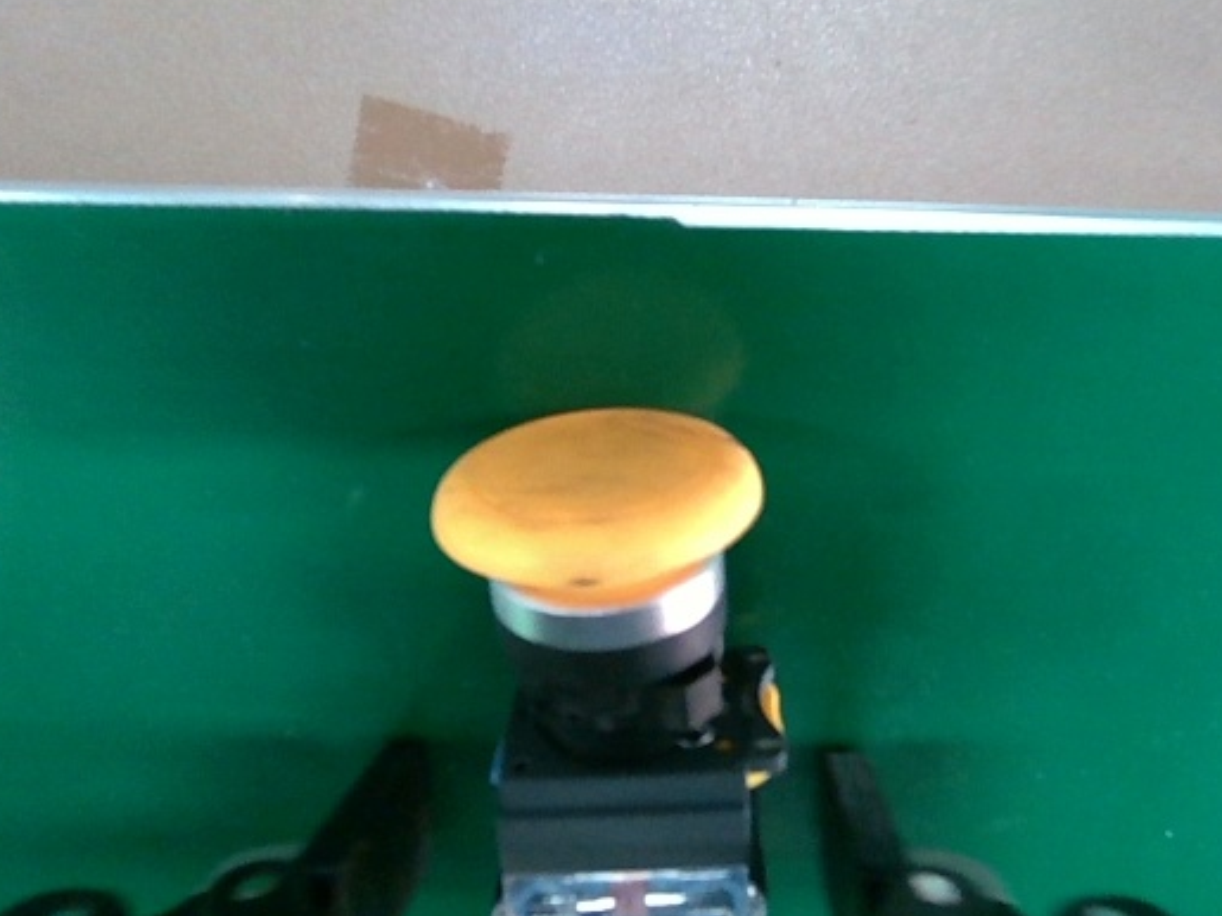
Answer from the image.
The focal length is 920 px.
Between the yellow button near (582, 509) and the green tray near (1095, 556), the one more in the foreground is the yellow button.
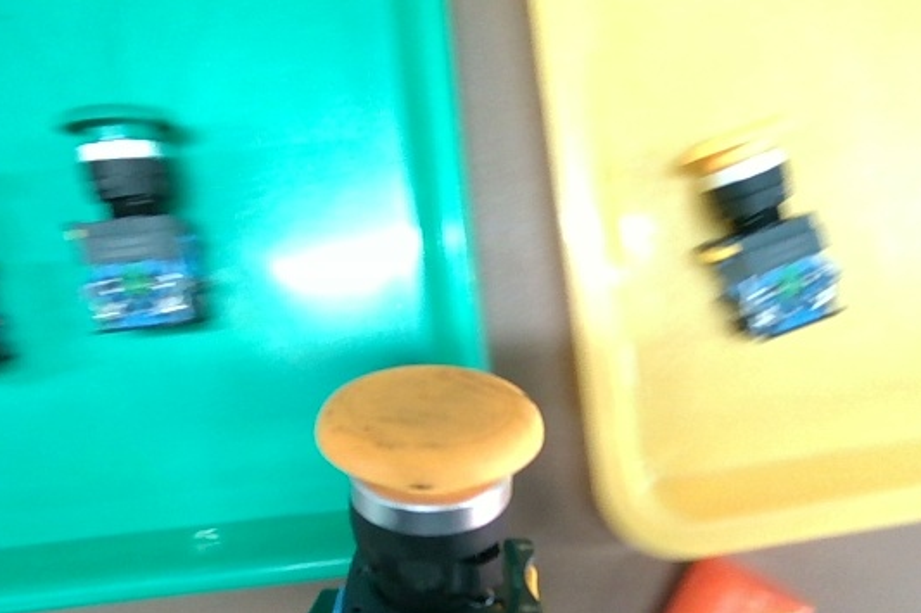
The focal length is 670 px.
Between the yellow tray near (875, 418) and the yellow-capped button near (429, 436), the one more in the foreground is the yellow-capped button.
